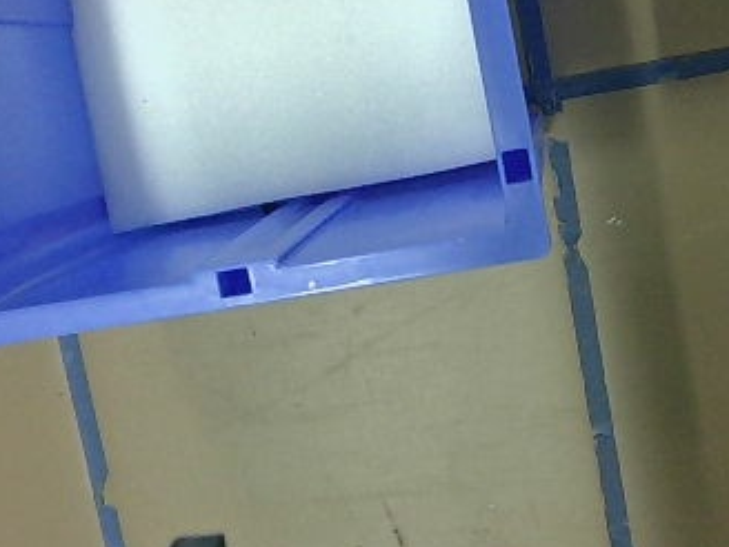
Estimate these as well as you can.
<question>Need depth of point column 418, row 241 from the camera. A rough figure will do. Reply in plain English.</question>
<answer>I'd estimate 13 inches.</answer>
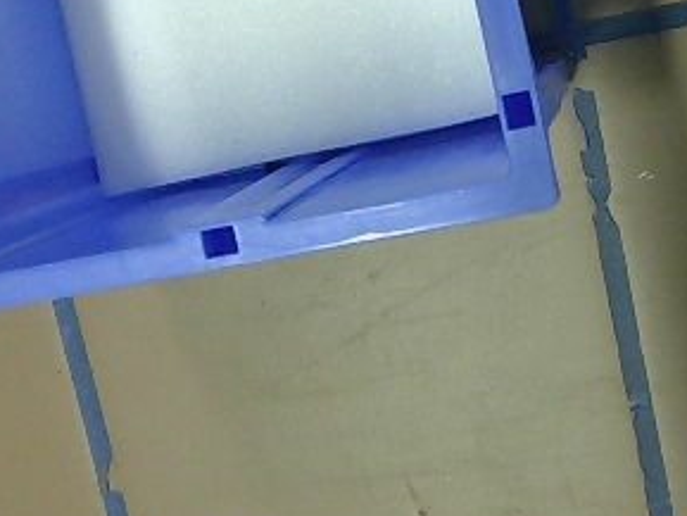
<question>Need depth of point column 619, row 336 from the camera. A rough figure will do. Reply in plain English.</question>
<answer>I'd estimate 18 inches.</answer>
